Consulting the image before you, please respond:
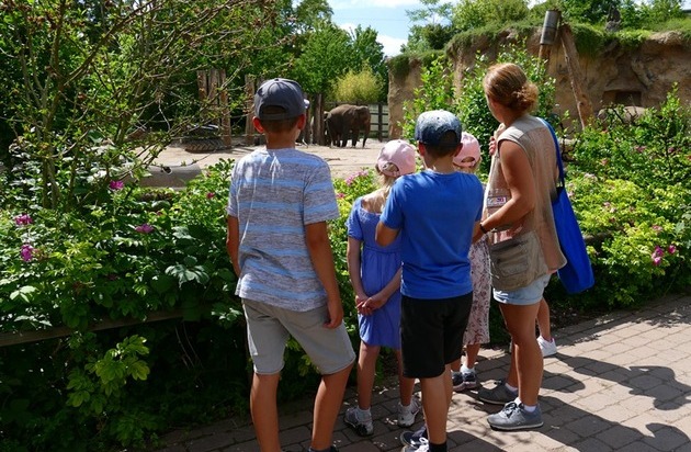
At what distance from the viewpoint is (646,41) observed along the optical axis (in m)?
21.5

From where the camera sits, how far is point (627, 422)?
3.29 metres

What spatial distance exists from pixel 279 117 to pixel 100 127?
161 cm

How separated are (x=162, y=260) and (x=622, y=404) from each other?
2.57 meters

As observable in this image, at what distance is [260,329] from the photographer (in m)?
2.56

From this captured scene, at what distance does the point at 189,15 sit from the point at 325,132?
76.8ft

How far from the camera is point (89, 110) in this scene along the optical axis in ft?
11.7

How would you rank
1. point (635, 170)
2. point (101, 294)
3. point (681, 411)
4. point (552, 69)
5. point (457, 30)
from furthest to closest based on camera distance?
1. point (457, 30)
2. point (552, 69)
3. point (635, 170)
4. point (681, 411)
5. point (101, 294)

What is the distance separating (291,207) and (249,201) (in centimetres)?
18

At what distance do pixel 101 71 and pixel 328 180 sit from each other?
1.96 m

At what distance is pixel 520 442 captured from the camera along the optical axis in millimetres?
3082

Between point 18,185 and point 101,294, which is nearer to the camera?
point 101,294

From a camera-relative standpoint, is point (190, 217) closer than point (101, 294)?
No

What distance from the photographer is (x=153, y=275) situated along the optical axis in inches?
119

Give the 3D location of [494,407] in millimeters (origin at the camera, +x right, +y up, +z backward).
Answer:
(800, -977, -3449)

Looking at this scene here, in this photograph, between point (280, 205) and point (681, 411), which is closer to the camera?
point (280, 205)

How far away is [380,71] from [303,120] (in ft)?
154

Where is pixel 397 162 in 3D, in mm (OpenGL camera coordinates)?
(232, 281, -2855)

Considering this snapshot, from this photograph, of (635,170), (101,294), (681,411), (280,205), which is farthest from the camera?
(635,170)

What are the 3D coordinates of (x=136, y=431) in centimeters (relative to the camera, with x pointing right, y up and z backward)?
(-97, -95, -297)

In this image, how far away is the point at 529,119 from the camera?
297cm

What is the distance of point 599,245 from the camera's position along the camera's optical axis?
5.30 metres

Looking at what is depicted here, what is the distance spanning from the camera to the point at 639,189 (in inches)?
234
